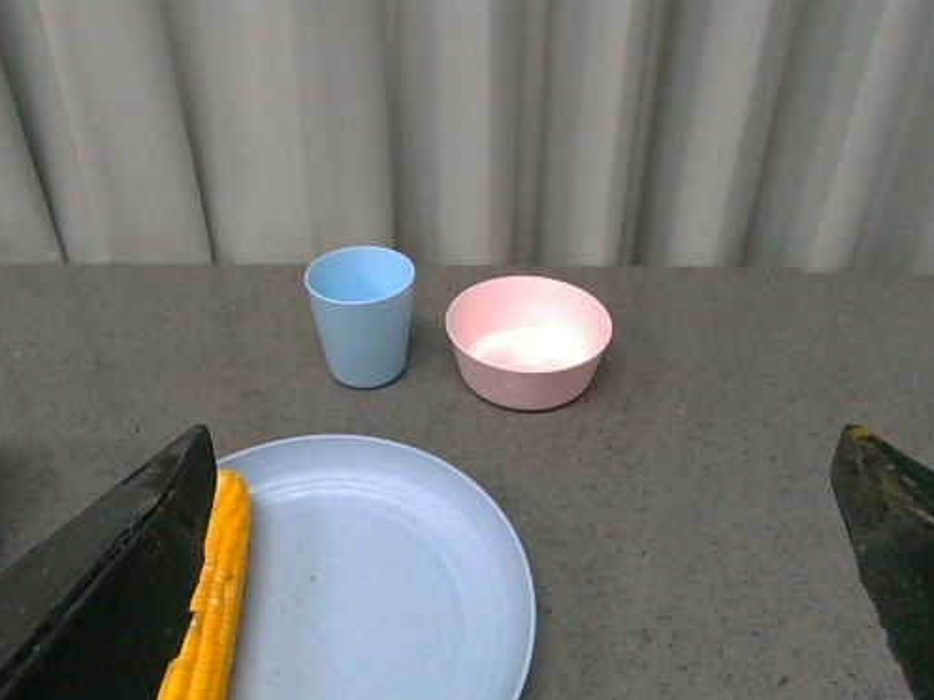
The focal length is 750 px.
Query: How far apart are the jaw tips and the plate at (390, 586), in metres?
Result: 0.332 metres
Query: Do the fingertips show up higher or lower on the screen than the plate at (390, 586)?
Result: higher
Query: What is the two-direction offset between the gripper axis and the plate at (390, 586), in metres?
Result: 0.039 metres to the left, 0.272 metres down
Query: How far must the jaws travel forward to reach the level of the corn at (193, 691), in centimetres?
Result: 10.7 centimetres
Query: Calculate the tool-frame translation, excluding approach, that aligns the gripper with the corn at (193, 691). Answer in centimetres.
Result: 11.5 centimetres to the left, 23.7 centimetres down
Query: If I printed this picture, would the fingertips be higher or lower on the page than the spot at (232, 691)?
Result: higher
